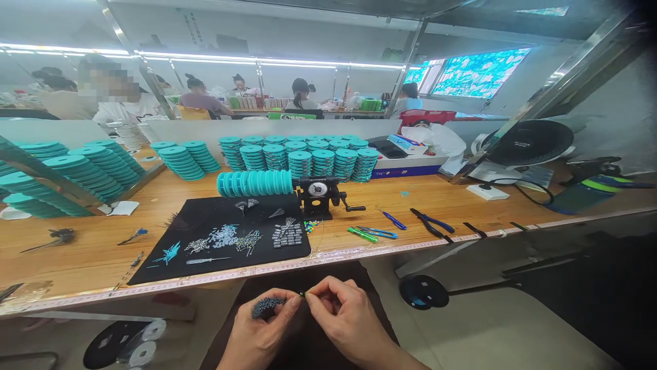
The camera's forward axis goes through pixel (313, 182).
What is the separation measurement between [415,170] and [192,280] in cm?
86.7

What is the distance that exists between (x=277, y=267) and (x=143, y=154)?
103.3 cm

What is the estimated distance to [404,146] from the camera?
2.172 feet

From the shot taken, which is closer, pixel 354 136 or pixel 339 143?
pixel 339 143

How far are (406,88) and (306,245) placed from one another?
2931 millimetres

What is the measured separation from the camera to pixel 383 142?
1165 mm

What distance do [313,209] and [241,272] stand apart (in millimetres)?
256

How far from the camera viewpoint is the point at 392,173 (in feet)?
2.30

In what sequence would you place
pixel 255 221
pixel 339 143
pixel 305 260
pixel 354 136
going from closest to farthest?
pixel 305 260
pixel 255 221
pixel 339 143
pixel 354 136

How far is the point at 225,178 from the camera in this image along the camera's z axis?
35.4cm

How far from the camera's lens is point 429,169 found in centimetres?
72.2

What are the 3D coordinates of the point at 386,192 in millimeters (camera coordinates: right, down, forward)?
(280, 51, 618)

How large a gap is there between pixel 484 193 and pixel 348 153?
0.57 metres

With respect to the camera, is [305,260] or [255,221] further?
[255,221]

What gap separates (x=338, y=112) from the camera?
244.7 centimetres

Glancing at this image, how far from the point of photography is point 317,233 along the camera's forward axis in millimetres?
429

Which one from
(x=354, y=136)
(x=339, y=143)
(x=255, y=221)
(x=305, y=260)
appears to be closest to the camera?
(x=305, y=260)

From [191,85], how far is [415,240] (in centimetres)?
245.0

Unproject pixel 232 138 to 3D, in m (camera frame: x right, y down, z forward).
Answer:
(-0.313, -0.226, 0.627)

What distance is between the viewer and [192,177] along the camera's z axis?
24.98 inches

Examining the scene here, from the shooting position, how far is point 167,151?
0.55 metres

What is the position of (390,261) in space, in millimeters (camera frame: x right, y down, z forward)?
(489, 659, 1015)
